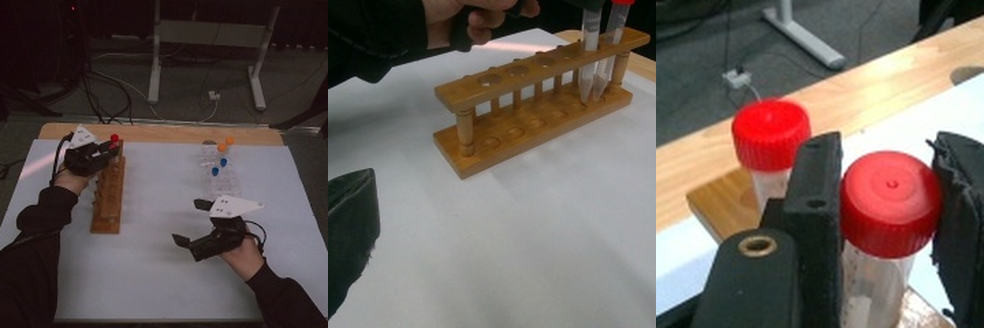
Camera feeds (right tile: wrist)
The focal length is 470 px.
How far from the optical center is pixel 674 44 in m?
1.756

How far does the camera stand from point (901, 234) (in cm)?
8.4

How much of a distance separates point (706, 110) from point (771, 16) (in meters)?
0.603

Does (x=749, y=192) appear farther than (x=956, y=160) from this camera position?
Yes

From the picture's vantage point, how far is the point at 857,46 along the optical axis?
68.45 inches

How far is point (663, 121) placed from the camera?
4.622ft

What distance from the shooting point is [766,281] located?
62mm

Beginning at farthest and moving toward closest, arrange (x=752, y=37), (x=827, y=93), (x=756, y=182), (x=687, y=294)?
(x=752, y=37) > (x=827, y=93) > (x=687, y=294) > (x=756, y=182)

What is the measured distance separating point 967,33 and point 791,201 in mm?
468

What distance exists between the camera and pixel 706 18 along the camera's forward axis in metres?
1.906

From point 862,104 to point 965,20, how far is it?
127.7cm

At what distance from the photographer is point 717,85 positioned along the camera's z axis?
154.8 centimetres

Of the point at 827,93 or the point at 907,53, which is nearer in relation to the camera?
the point at 827,93

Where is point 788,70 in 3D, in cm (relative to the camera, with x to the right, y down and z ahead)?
(-10.5, -32.2, 161.1)

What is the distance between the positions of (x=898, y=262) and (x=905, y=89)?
33.7 centimetres

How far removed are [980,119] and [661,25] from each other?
5.783ft

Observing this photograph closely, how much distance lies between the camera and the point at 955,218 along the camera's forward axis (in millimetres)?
83

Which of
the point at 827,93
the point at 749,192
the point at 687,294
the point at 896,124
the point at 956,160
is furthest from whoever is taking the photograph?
the point at 827,93

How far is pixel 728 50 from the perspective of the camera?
1715mm

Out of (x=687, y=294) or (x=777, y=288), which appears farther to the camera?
(x=687, y=294)

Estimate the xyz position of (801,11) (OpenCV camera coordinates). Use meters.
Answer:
(-0.075, -0.637, 1.961)

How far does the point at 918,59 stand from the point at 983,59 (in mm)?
64

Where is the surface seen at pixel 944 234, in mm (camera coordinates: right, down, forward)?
(24, 13, 89)
